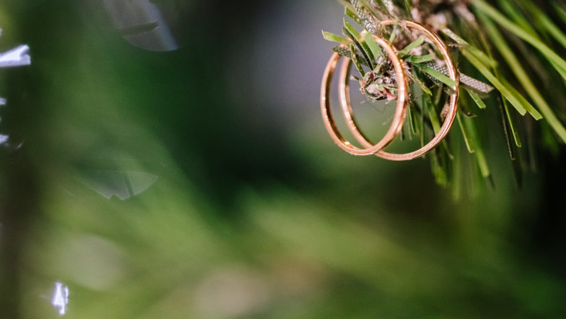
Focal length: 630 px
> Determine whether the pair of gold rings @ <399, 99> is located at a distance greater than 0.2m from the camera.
Nope
